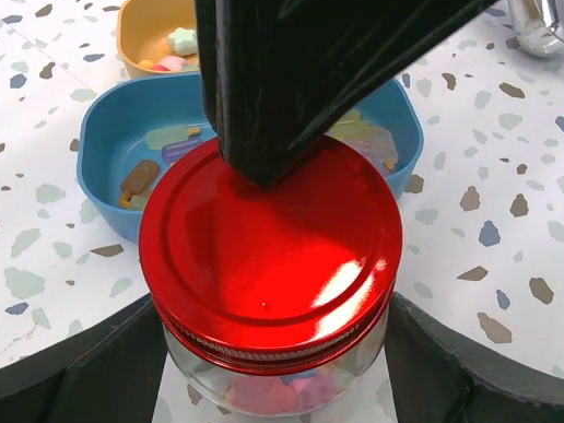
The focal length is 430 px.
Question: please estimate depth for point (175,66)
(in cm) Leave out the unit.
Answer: 30.9

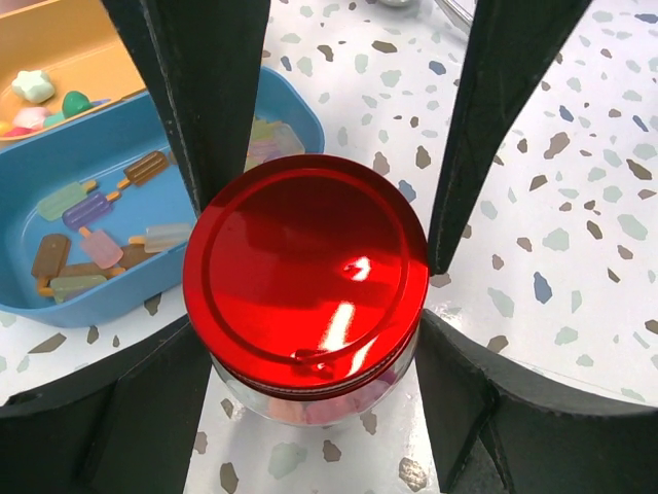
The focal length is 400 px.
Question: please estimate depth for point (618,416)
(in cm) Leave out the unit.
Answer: 4.2

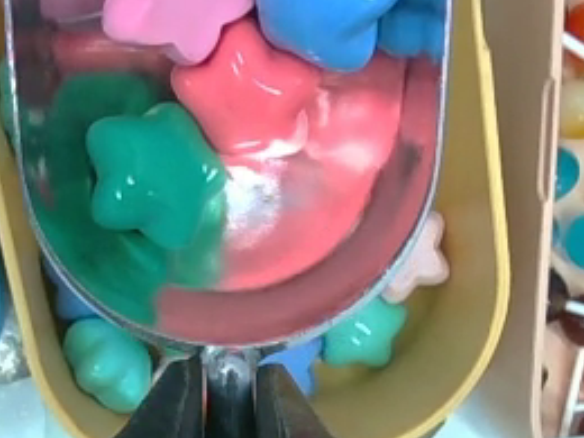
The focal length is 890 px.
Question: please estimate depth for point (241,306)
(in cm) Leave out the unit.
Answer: 13.0

